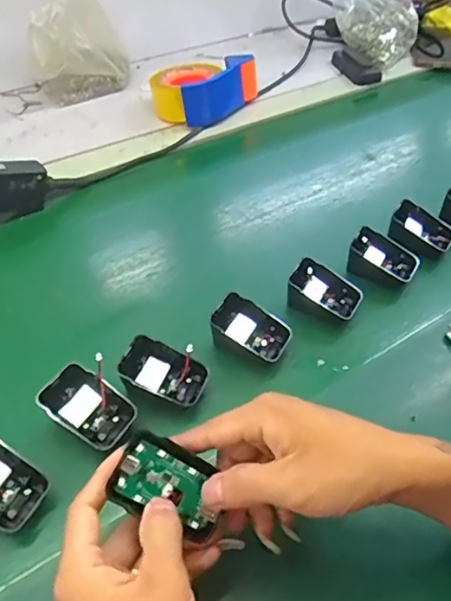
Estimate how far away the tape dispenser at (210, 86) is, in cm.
79.0
